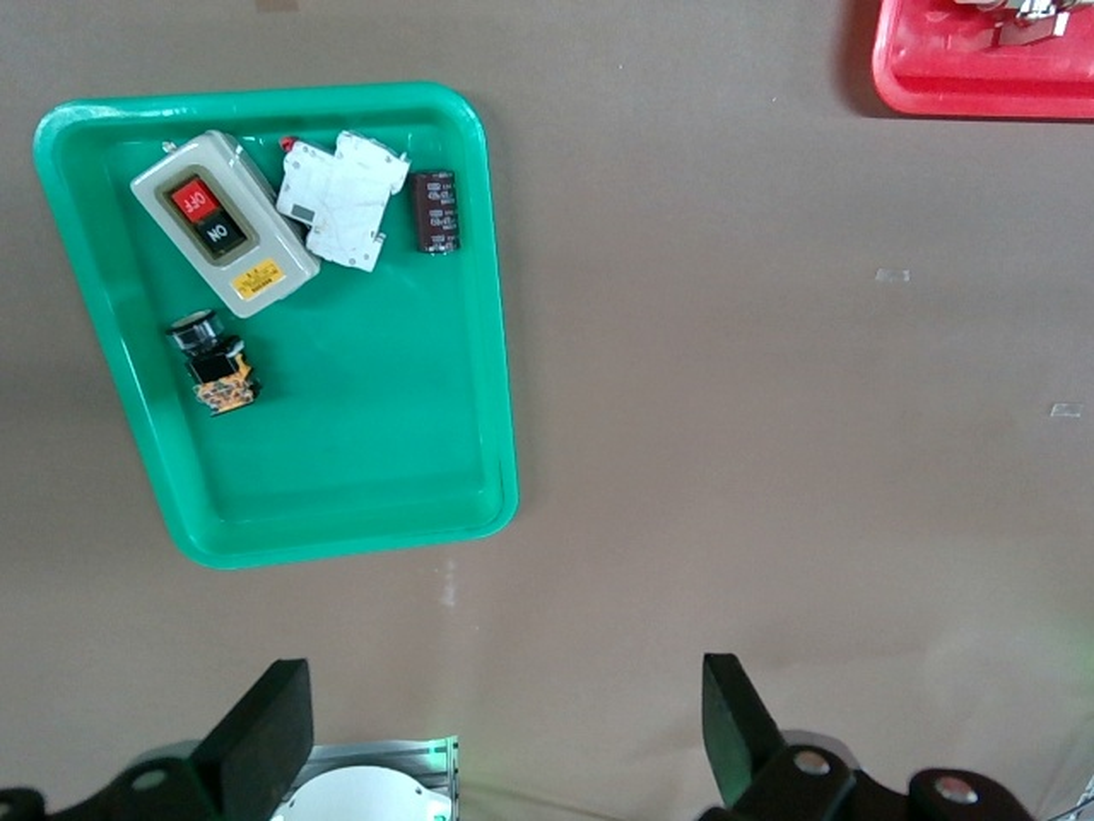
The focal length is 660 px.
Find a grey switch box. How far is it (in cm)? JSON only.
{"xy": [221, 221], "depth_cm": 38.5}
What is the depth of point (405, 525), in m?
0.532
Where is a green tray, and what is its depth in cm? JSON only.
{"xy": [450, 513], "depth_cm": 53.7}
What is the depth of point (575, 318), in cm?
49.9
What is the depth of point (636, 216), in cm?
47.3
